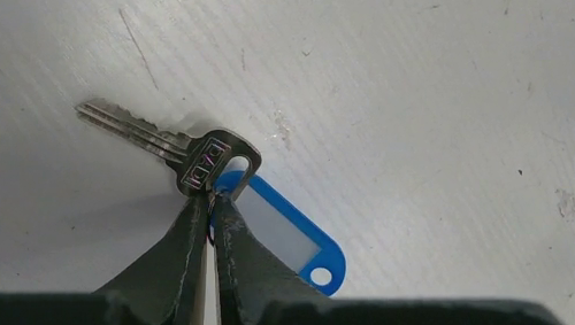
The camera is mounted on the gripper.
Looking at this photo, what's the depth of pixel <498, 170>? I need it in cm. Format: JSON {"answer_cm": 20.7}
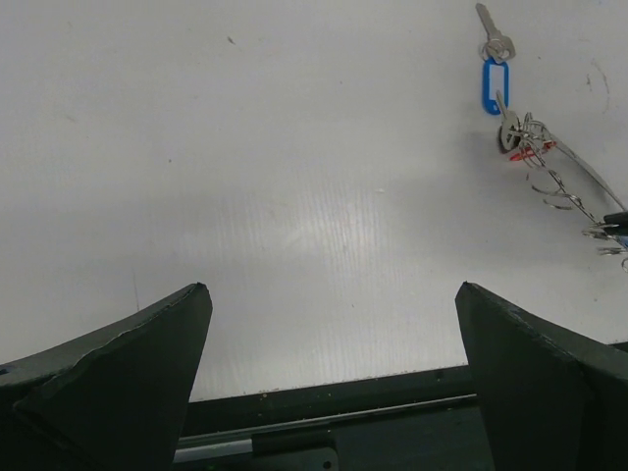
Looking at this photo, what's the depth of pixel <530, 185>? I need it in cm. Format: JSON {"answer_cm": 35.3}
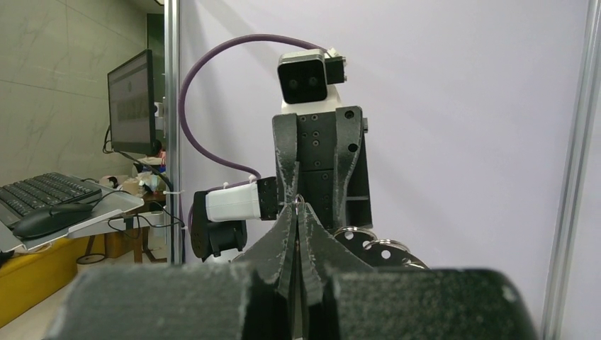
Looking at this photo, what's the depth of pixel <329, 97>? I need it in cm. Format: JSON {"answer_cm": 28.5}
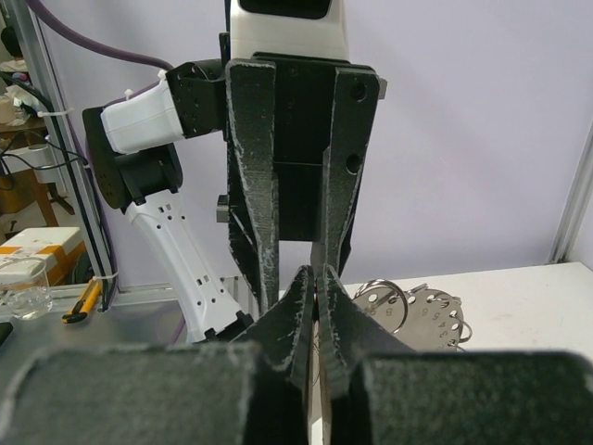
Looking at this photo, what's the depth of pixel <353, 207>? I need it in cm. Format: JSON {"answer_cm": 19.4}
